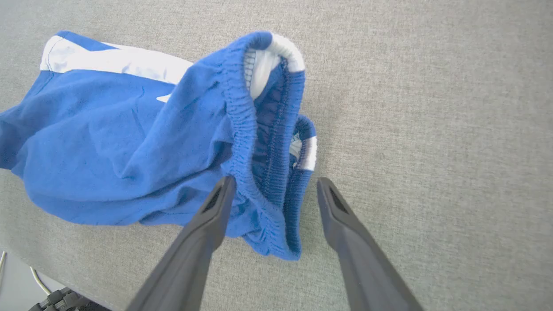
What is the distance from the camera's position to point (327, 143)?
0.159 m

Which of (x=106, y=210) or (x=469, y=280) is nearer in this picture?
(x=469, y=280)

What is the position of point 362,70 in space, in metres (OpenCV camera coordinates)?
(0.068, -0.067, 0.172)

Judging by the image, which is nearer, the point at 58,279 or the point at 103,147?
the point at 103,147

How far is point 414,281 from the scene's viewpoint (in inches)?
5.14

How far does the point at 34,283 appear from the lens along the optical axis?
0.191 m

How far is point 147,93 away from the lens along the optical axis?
0.168 meters

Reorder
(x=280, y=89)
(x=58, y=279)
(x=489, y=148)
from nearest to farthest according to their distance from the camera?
1. (x=280, y=89)
2. (x=489, y=148)
3. (x=58, y=279)

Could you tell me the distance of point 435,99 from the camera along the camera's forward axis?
157 mm

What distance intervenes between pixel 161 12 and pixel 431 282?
1.099 ft

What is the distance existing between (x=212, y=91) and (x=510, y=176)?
0.193 m

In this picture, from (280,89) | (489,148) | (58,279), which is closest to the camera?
(280,89)

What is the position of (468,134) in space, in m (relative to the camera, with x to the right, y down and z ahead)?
(0.131, -0.015, 0.147)

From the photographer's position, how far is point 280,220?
12.0cm

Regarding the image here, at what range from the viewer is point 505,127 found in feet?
0.475

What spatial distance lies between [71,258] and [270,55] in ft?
0.782

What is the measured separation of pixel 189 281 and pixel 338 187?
0.114 meters

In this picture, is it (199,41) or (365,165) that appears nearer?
(365,165)

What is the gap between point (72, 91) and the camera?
0.601 feet

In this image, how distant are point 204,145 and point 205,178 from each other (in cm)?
2.1

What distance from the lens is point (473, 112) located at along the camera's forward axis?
151mm

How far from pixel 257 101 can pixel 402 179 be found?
0.109 meters

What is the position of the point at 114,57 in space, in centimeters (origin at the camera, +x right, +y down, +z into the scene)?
(-14.2, -8.6, 18.6)
